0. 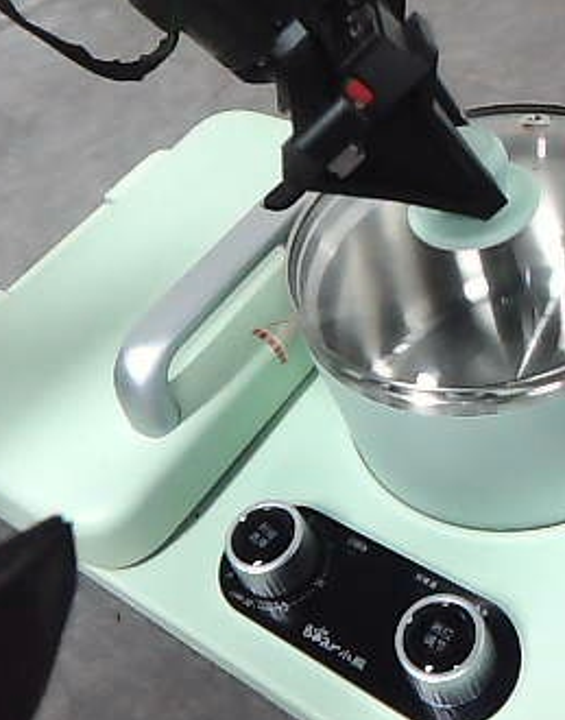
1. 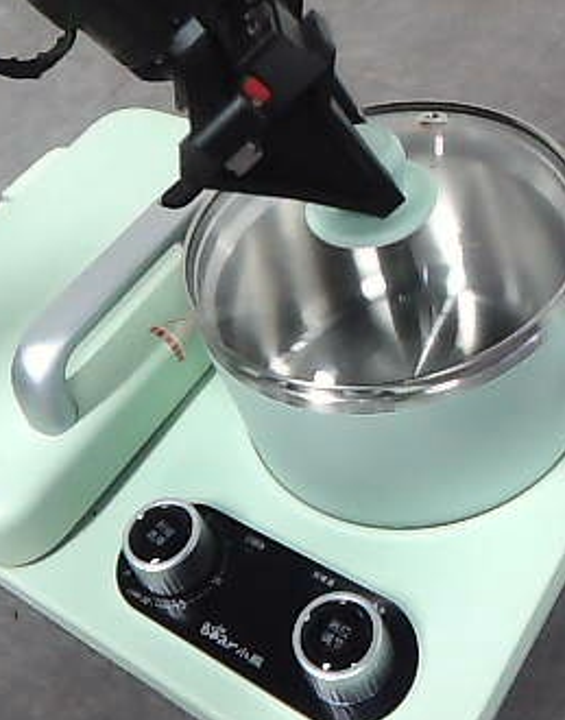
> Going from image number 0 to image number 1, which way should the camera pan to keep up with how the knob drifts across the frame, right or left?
left
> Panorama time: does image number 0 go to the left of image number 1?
yes
